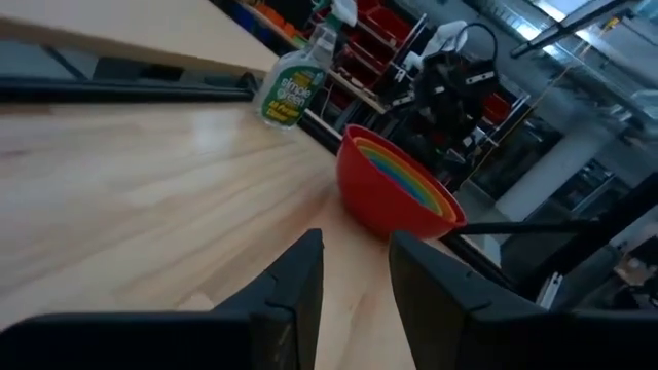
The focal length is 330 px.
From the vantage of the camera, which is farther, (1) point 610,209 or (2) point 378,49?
(2) point 378,49

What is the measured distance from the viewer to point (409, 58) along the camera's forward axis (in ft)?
9.38

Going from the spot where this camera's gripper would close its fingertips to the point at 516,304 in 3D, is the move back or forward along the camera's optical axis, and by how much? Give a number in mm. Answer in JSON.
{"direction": "back", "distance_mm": 49}

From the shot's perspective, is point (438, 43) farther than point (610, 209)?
Yes

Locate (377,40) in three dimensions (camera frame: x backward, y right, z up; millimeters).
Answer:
(-3790, 528, 1690)

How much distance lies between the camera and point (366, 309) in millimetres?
387

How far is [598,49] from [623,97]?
2.344ft

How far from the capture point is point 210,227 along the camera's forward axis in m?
0.34

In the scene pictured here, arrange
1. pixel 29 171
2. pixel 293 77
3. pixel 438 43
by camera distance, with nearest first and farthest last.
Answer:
pixel 29 171 < pixel 293 77 < pixel 438 43

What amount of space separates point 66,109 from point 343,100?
342.8cm

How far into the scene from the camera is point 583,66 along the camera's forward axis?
4214 mm

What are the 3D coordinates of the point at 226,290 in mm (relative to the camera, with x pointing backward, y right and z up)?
(-290, -92, -89)

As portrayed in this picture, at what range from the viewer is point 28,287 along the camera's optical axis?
203 millimetres

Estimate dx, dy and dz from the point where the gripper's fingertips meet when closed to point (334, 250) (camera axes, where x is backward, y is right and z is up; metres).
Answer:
(-0.338, -0.006, -0.064)

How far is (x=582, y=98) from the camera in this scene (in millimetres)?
4314

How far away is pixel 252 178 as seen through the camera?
46.5 cm

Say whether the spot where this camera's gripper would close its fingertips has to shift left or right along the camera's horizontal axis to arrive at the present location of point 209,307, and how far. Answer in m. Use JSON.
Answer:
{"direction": "left", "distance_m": 0.109}

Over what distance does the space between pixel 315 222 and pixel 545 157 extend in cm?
507.9

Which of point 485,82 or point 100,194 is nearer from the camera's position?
point 100,194

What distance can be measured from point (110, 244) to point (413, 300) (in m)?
0.26

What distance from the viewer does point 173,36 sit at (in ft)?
2.02

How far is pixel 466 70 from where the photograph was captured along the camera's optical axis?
0.56 meters

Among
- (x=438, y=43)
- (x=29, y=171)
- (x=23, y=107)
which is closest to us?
(x=29, y=171)

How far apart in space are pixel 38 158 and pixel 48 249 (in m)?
0.10

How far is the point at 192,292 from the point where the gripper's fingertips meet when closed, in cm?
21.2

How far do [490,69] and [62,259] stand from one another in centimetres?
60.8

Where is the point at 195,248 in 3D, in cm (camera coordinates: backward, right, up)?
(-30.6, -12.5, -5.5)
